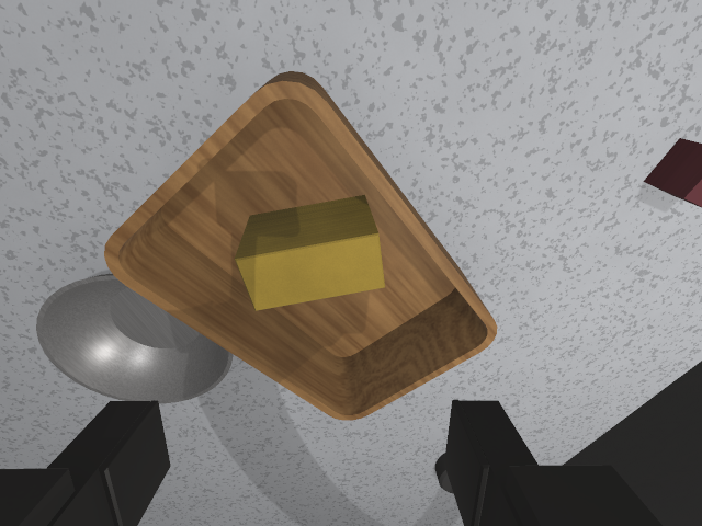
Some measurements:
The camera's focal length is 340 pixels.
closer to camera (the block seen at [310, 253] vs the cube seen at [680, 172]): the block
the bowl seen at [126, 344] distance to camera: 26.6 cm
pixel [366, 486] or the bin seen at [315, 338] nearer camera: the bin seen at [315, 338]
